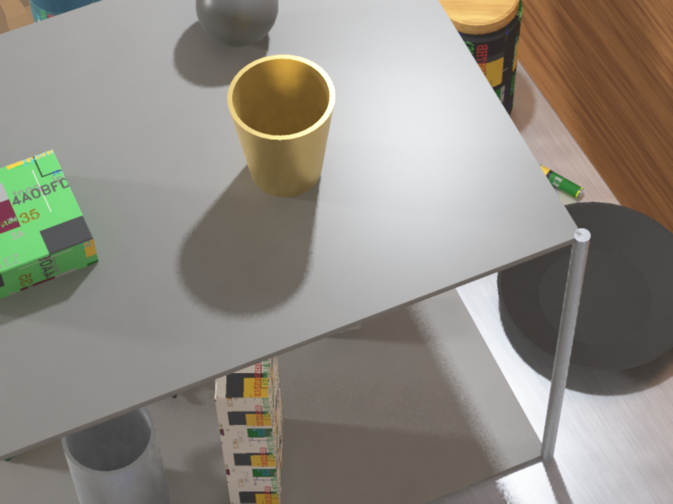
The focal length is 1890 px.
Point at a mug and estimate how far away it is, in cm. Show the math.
Pixel: (114, 454)
Edges: (73, 480), (159, 454)
Size in pixels = √((159 − 73)² + (480 − 454)²) = 90 px
Real size ≈ 6.5 cm
Distance = focal length × real size ÷ size in pixels = 1890 × 6.5 ÷ 90 = 136.5 cm
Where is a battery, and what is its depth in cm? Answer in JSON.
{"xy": [563, 183], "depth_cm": 160.4}
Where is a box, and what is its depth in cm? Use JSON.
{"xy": [251, 433], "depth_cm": 133.1}
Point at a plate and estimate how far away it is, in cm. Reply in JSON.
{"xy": [610, 295], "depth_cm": 154.8}
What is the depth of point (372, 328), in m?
1.533
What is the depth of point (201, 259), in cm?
120.9
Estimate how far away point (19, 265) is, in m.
1.176
